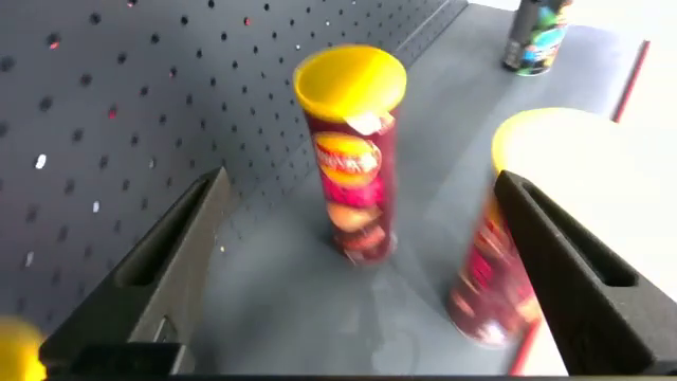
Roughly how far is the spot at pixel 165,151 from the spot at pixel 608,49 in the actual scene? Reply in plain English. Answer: About 648 millimetres apart.
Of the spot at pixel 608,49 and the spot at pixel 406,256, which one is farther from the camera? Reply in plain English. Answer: The farther one is the spot at pixel 608,49.
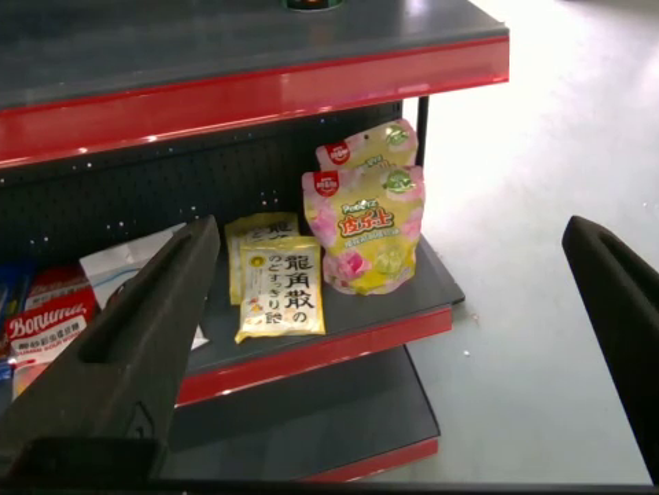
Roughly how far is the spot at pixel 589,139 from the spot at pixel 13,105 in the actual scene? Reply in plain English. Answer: About 2221 millimetres apart.
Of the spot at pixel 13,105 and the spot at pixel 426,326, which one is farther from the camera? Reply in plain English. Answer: The farther one is the spot at pixel 426,326.
